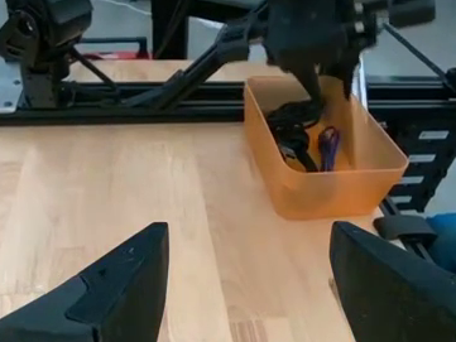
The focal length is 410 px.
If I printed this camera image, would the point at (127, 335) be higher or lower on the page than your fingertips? The point at (127, 335) is lower in the camera image.
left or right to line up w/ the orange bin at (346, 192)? Right, that's it.
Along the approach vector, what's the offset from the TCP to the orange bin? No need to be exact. 10 inches or so.
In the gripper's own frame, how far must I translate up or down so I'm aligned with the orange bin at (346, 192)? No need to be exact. Shift 4 inches down.
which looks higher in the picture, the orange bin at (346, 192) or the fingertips In the picture, the orange bin at (346, 192) appears higher than the fingertips.
